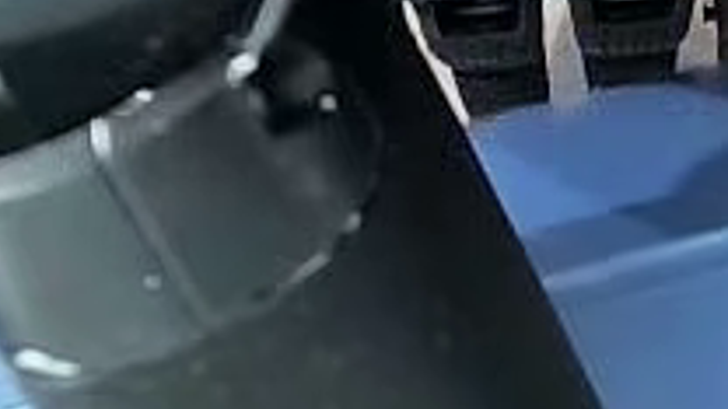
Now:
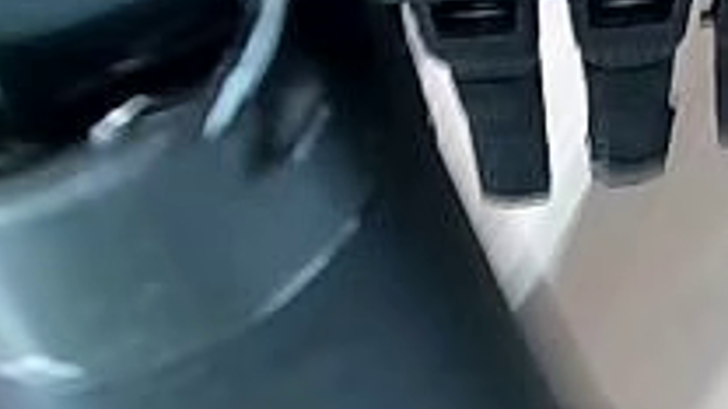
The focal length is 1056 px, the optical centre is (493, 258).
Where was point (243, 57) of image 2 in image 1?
moved
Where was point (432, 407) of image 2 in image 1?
on the gripper
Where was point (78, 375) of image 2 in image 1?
on the gripper
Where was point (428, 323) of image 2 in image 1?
on the gripper
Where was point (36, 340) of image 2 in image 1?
on the gripper
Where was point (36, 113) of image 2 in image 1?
on the gripper
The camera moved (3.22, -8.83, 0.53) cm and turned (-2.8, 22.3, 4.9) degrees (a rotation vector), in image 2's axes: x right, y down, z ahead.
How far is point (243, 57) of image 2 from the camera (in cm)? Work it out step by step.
Match in image 1: it moved, so can't triangulate
Estimated depth ~ 6.7 cm
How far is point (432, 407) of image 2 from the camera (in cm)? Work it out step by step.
Match in image 1: it moves with the camera, so can't triangulate
Estimated depth ~ 8.6 cm
